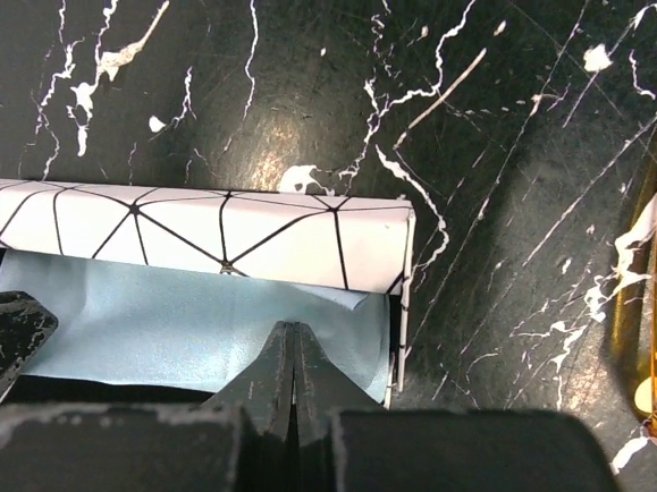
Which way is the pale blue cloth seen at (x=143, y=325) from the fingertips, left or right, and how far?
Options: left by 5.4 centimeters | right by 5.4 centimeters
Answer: left by 5.4 centimeters
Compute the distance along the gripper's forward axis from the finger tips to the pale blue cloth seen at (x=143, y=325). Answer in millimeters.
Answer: 8 millimeters
